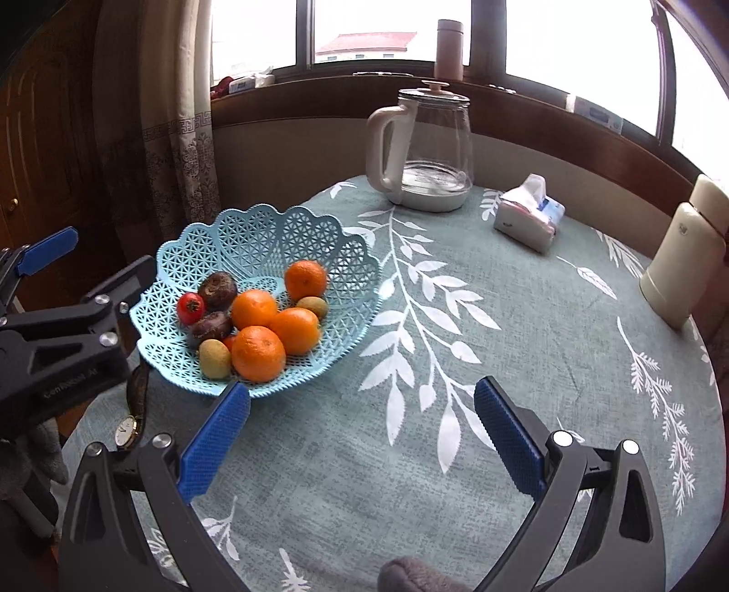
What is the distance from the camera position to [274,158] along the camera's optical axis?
74.4 centimetres

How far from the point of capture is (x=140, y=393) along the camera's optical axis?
0.553ft

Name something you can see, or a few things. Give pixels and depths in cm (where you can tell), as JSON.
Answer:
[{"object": "tissue pack", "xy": [528, 218], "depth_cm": 33.6}, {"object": "cream thermos", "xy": [683, 259]}, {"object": "glass kettle", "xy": [423, 150]}, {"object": "counter", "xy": [524, 364], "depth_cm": 21.9}, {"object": "light blue lattice basket", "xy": [255, 237], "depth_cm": 28.7}]

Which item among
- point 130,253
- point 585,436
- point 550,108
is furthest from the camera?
point 130,253

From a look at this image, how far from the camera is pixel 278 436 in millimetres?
174

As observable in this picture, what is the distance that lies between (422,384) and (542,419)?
109 mm

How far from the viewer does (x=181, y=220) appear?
2.965 ft

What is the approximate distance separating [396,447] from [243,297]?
161 millimetres

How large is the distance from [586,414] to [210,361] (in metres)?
0.31

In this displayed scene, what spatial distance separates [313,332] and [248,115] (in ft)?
2.70

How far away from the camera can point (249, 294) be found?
212mm

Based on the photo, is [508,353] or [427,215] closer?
[508,353]

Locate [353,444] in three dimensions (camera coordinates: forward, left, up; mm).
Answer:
(173, 6, -98)

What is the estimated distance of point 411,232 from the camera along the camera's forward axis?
1.187 feet

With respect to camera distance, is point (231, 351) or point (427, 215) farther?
point (427, 215)

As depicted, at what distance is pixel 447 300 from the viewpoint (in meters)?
0.28

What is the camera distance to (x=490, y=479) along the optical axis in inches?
5.94

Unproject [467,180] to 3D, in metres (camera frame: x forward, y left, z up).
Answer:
(0.404, -0.171, 0.197)
